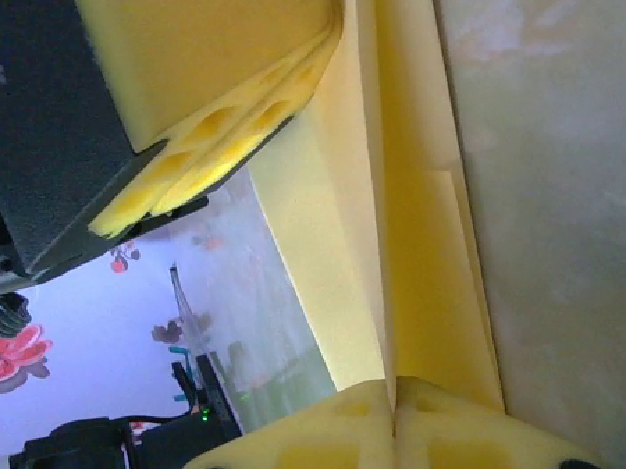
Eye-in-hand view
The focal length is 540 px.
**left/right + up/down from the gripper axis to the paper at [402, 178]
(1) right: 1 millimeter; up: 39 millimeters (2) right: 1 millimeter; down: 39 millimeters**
(1) right: 1 millimeter; up: 39 millimeters

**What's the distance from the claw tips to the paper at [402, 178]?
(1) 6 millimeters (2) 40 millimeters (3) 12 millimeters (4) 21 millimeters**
(2) 40 millimeters

